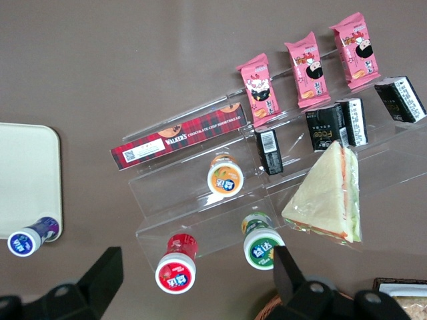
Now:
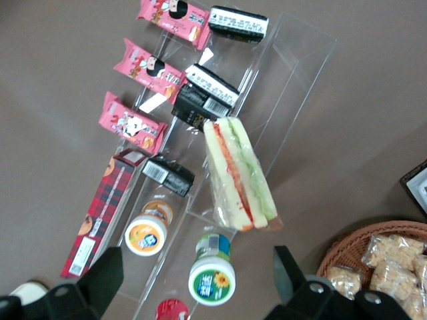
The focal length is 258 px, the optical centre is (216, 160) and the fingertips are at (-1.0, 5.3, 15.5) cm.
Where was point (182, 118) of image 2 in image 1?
[310, 122]
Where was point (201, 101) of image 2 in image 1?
[340, 125]
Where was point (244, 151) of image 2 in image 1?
[353, 182]
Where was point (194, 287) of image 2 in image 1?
[252, 244]
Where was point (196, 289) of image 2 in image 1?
[252, 246]
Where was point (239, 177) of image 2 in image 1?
[347, 197]
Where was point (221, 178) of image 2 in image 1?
[337, 189]
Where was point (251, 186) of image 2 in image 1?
[352, 209]
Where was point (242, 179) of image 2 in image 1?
[348, 201]
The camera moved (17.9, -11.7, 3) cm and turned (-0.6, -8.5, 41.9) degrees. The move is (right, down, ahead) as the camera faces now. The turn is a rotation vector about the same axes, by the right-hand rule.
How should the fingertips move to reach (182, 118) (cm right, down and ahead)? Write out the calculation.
Same point in image 1: (310, 122)
Lens distortion: small
With the camera's turn undone = (310, 122) rotated by (0.6, 8.5, -41.9) degrees = (298, 47)
Shift in x = 298 − 182 = 116 px
Pixels from centre = 298 − 216 = 82 px
Depth = (focal length × move right − pixels from centre × move ahead) ÷ shift = (258 × 17.9 − 82 × 3) ÷ 116 = (4618.2 − 246) ÷ 116 = 4372.2 ÷ 116 = 37.7 cm
Right of the camera = (x − centre x) × depth ÷ focal length = (182 − 216) × 37.7 ÷ 258 = -5.0 cm
Down from the camera = (y − centre y) × depth ÷ focal length = (118 − 160) × 37.7 ÷ 258 = -6.1 cm
Offset = (right, down, depth) − fingertips = (-5.0, -6.1, 37.7) − (-1.0, 5.3, 15.5) = (-4.0, -11.4, 22.2) cm
Between the fingers? no
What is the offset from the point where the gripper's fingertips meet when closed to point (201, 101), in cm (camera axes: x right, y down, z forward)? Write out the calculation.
Same point in image 1: (340, 125)
Lens distortion: small
With the camera's turn undone = (340, 125) rotated by (0.6, 8.5, -41.9) degrees = (325, 26)
Shift in x = 325 − 201 = 124 px
Pixels from centre = 325 − 216 = 109 px
Depth = (focal length × move right − pixels from centre × move ahead) ÷ shift = (258 × 17.9 − 109 × 3) ÷ 124 = (4618.2 − 327) ÷ 124 = 4291.2 ÷ 124 = 34.6 cm
Right of the camera = (x − centre x) × depth ÷ focal length = (201 − 216) × 34.6 ÷ 258 = -2.0 cm
Down from the camera = (y − centre y) × depth ÷ focal length = (101 − 160) × 34.6 ÷ 258 = -7.9 cm
Offset = (right, down, depth) − fingertips = (-2.0, -7.9, 34.6) − (-1.0, 5.3, 15.5) = (-1.0, -13.2, 19.1) cm
Between the fingers? no
